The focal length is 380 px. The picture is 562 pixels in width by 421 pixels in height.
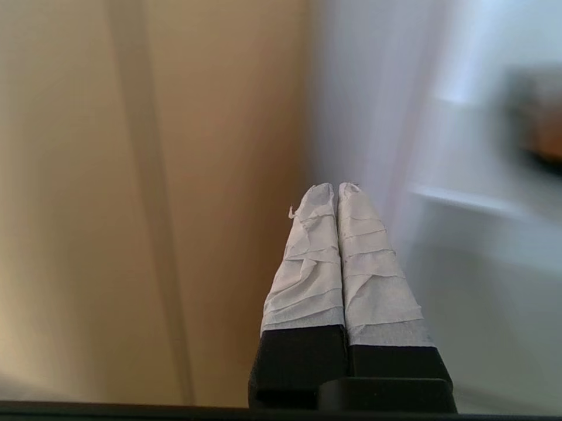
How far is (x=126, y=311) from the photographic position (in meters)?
0.577

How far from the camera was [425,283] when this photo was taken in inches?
42.42

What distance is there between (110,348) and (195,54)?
521 millimetres

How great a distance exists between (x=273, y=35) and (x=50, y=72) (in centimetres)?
23.0

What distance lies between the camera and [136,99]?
379 mm

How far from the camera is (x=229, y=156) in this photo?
1.263 feet

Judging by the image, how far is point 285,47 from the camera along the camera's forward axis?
317 mm

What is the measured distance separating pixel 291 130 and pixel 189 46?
115 millimetres

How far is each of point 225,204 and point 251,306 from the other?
151 mm

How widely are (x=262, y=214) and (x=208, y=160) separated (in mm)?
79

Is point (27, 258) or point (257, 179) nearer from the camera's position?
point (257, 179)

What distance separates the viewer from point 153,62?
1.175 feet

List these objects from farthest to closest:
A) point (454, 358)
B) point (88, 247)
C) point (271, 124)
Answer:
point (454, 358)
point (88, 247)
point (271, 124)

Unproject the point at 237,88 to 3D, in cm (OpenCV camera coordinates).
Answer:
(-3.9, -11.0, 34.9)

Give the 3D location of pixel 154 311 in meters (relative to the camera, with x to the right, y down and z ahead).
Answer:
(-0.182, 0.146, 0.557)

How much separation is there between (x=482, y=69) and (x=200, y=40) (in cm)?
80.6

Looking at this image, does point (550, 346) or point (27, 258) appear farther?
point (550, 346)

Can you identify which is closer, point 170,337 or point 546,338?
point 170,337

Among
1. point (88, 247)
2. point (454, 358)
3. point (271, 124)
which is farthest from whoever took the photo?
point (454, 358)

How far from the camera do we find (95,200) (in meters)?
0.467

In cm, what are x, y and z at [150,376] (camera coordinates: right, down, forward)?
(-22.7, 28.9, 66.9)

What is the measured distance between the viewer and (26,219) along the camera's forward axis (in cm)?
52.4

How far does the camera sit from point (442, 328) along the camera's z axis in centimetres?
95.4
